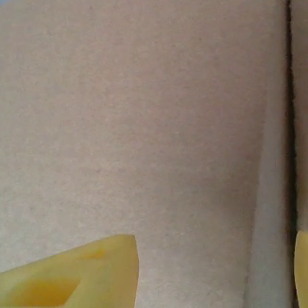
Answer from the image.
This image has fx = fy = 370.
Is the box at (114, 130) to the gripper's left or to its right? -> Left
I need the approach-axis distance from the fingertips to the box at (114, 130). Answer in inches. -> ~2.6 inches
